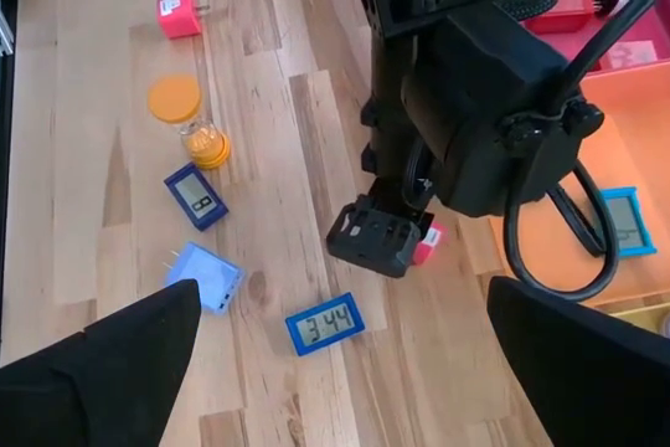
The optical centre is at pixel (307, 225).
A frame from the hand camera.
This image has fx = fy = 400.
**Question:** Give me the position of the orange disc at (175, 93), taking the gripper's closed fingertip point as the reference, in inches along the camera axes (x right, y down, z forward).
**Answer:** [-4.9, -4.9, 8.6]

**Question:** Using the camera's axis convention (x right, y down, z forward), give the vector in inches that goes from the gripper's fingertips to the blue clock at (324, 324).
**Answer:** [0.0, 2.7, 9.4]

